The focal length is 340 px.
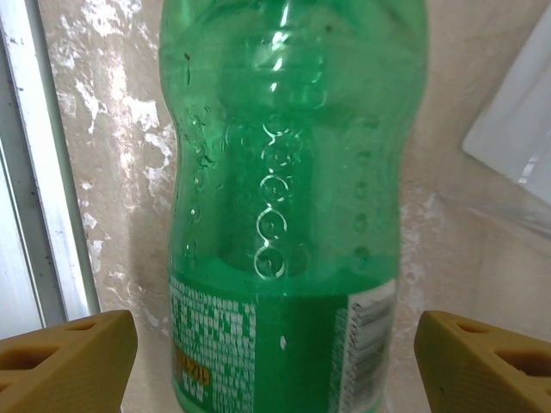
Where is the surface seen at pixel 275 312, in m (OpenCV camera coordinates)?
(0.000, 0.021, 0.066)

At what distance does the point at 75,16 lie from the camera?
0.347 ft

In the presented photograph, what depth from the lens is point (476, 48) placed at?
0.385 ft

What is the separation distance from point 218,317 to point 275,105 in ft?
0.15

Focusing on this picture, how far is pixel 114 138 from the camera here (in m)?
0.11

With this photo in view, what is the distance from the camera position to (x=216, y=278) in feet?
0.23

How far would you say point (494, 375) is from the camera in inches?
2.44

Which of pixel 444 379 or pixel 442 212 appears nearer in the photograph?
pixel 444 379

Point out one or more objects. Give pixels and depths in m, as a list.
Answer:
- metal rail [34, 172]: 0.114 m
- green bottle [284, 172]: 0.068 m

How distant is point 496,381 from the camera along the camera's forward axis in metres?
0.06

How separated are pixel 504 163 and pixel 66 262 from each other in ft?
0.55

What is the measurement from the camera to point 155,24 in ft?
0.35

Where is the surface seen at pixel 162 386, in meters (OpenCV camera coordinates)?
(-0.045, 0.074, 0.136)

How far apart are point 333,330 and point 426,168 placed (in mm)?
82

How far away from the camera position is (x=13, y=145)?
112 millimetres

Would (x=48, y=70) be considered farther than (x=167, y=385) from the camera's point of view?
No

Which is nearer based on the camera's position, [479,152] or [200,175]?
[200,175]

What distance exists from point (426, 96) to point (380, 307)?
8.1 centimetres
